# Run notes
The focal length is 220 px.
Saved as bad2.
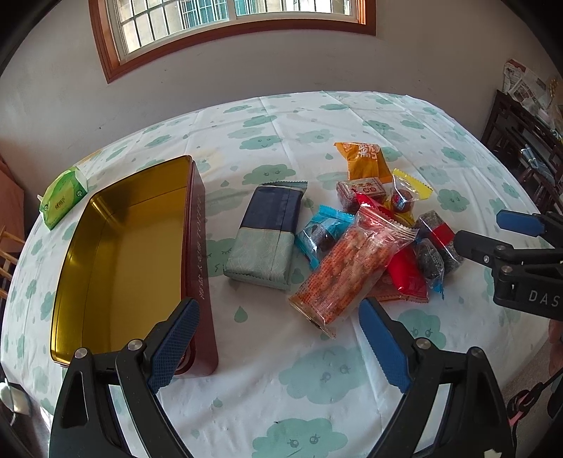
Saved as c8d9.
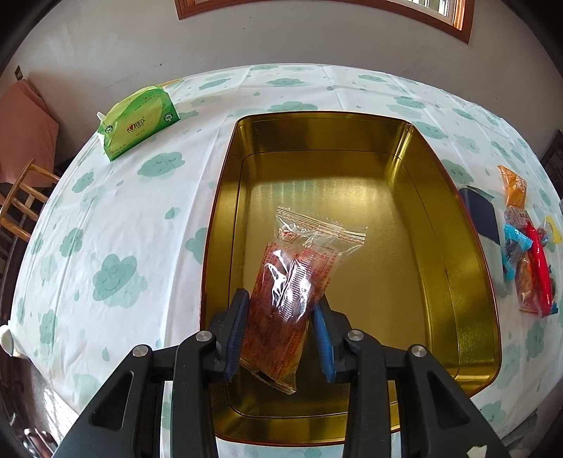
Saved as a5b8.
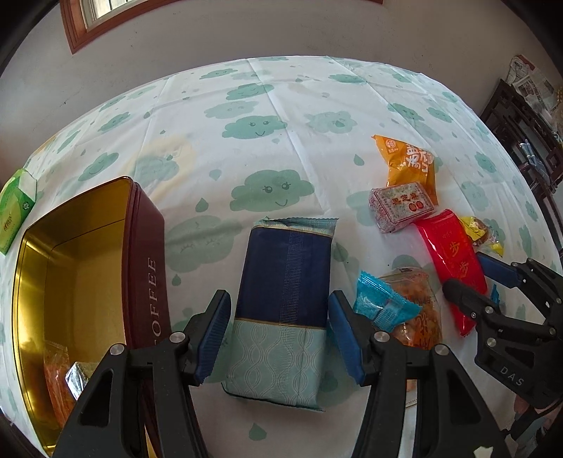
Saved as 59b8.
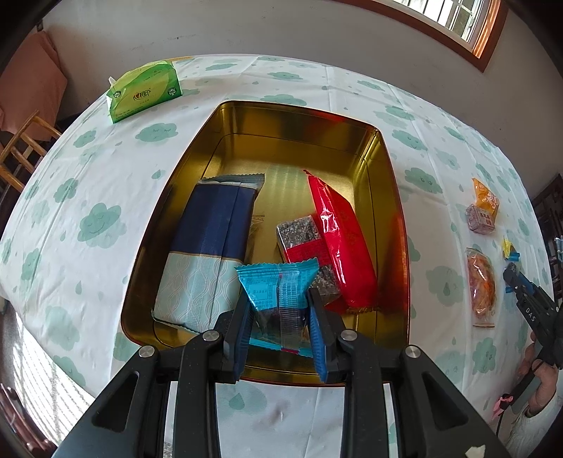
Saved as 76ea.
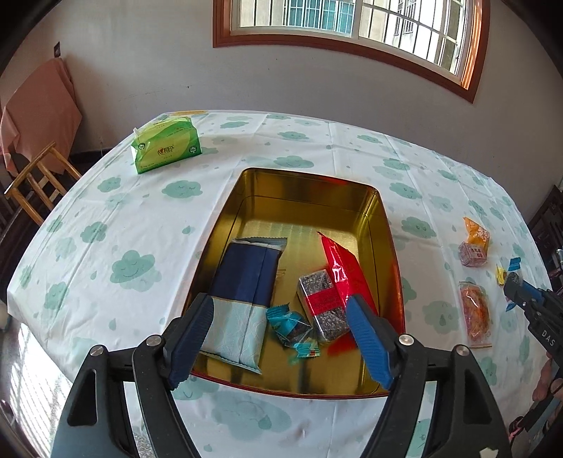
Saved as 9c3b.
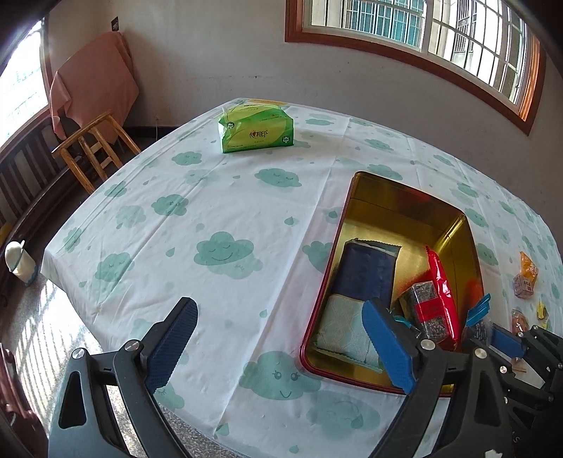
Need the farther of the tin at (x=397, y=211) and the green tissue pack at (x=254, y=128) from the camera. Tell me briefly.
The green tissue pack is further away.
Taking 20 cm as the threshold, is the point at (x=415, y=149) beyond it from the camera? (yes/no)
Yes
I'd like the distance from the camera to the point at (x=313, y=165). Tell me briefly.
That's 34.4 cm.
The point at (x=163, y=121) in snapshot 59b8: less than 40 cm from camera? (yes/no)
Yes
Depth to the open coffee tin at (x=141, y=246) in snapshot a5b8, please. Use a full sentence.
The open coffee tin at (x=141, y=246) in snapshot a5b8 sits about 11.3 cm away.
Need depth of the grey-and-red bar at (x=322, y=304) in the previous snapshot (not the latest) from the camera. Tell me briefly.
Roughly 16.9 cm.
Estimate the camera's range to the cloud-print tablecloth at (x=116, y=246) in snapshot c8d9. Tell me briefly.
Looks like 17.7 cm.
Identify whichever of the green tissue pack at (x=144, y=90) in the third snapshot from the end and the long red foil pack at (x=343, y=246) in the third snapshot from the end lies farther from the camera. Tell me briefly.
The green tissue pack is further away.
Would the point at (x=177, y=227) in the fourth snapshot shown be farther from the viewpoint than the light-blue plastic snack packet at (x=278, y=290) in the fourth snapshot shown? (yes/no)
Yes
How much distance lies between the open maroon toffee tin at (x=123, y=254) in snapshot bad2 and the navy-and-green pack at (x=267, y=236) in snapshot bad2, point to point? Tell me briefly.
Approximately 18.7 cm.
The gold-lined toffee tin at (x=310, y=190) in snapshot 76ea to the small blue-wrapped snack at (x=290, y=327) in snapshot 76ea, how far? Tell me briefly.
Looks like 17.6 cm.
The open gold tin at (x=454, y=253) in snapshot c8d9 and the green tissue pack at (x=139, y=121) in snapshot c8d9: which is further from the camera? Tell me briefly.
It's the green tissue pack.
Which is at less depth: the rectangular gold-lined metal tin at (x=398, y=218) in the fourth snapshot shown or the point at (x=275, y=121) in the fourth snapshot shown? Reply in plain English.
The rectangular gold-lined metal tin at (x=398, y=218) in the fourth snapshot shown, by the look of it.
